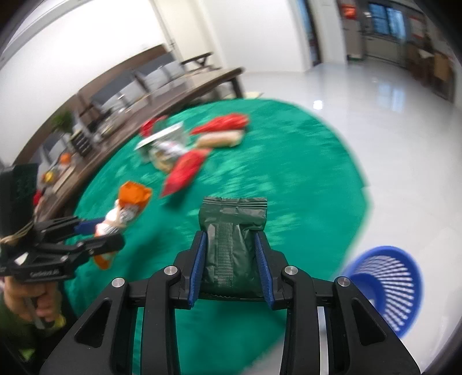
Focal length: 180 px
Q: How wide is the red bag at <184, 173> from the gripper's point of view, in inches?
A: 1.4 in
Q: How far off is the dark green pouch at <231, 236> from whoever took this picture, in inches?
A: 4.5 in
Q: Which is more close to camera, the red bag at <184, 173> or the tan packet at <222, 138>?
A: The red bag
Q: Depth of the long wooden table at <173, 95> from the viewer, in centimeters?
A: 71.6 cm
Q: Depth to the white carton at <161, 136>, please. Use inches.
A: 13.7 in
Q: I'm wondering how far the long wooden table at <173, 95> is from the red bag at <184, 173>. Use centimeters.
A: 65.0 cm
